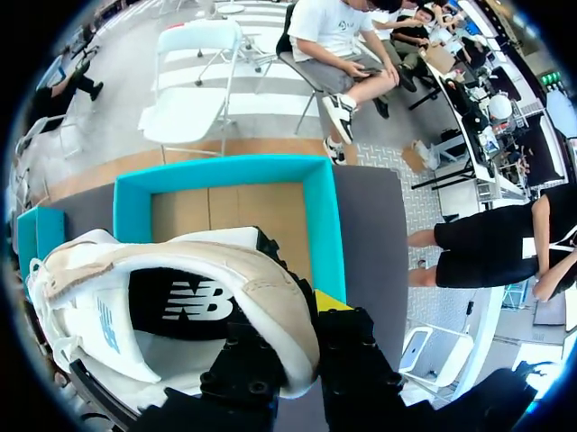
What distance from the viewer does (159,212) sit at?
1.074 ft

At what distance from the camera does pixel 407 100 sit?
5.791 ft

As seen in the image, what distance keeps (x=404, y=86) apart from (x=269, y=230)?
1.627 m

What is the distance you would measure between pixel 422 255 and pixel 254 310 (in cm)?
191.3

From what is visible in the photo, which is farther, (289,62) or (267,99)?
(267,99)

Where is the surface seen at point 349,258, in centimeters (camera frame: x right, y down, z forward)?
(11.9, 9.3, 45.5)

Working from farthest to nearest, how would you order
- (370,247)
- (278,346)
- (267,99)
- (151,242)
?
1. (267,99)
2. (370,247)
3. (151,242)
4. (278,346)

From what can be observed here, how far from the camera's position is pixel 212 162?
0.246m

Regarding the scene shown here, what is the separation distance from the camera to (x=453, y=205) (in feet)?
4.993

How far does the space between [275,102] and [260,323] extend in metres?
1.547

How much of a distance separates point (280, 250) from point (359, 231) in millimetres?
207

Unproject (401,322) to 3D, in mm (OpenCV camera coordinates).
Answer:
(326, 331, 492)

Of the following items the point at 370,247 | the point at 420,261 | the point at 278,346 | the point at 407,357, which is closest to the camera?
the point at 278,346

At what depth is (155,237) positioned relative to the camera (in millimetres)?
321

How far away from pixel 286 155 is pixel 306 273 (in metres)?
0.256

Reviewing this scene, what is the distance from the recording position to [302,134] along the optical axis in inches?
51.00

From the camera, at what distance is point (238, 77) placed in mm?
1187

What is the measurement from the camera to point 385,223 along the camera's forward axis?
0.496 meters

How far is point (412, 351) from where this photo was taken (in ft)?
3.038

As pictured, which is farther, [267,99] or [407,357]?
[267,99]

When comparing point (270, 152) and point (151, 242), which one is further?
point (270, 152)

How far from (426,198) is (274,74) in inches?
74.35

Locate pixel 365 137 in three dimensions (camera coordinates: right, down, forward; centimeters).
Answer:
(55.9, -73.7, 147.8)
